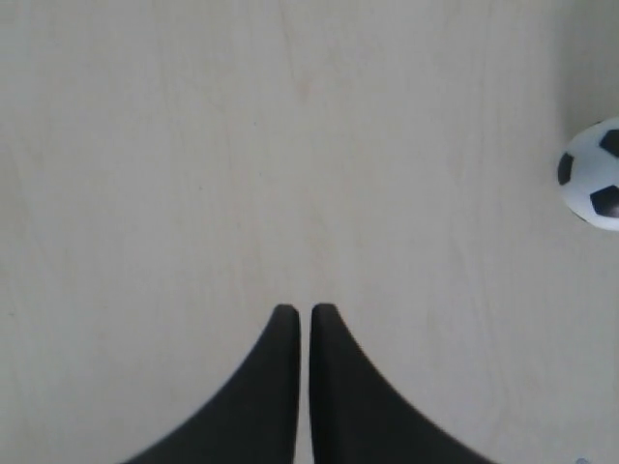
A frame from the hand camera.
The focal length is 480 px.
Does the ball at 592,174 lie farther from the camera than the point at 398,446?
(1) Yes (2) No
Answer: 1
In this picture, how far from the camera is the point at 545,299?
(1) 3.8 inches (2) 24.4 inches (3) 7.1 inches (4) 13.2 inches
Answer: 3
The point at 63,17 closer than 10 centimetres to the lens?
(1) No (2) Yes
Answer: 1
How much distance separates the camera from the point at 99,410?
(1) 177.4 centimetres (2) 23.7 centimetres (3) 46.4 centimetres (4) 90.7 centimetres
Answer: 2
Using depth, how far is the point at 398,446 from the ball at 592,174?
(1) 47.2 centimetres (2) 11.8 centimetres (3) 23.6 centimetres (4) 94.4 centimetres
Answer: 2
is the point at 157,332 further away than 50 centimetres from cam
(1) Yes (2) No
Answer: 2
